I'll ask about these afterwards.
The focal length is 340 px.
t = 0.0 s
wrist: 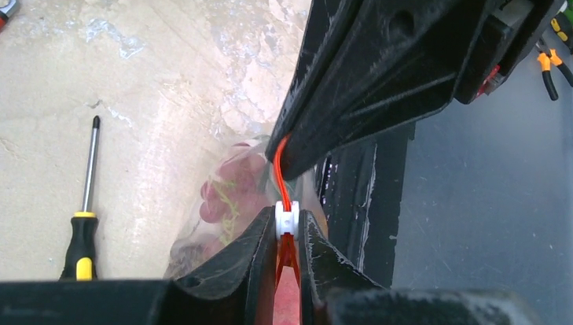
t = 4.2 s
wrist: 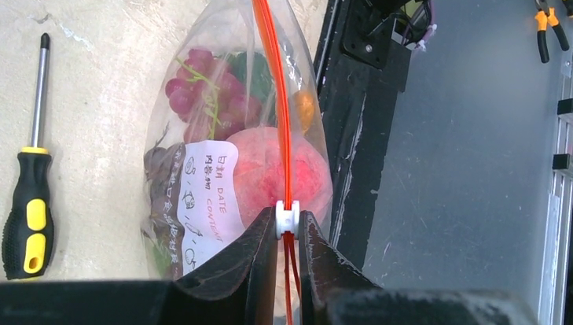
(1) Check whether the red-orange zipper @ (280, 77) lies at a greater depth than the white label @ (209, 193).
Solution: No.
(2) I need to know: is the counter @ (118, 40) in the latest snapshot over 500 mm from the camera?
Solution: No.
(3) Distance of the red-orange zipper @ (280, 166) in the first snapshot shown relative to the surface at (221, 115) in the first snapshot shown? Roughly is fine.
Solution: Approximately 278 mm.
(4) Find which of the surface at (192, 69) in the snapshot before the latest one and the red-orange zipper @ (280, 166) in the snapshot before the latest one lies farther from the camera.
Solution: The surface at (192, 69) in the snapshot before the latest one.
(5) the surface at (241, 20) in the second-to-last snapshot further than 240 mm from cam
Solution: Yes.
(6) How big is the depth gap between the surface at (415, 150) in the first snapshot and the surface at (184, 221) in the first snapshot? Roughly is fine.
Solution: Approximately 119 mm.
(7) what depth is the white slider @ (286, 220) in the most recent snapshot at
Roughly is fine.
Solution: Approximately 130 mm.
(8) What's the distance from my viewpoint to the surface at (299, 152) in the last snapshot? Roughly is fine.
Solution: Approximately 157 mm.
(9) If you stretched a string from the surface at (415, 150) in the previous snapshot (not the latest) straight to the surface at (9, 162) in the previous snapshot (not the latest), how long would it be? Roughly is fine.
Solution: Approximately 469 mm.
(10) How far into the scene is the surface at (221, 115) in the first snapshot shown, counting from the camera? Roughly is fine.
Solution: Approximately 404 mm.
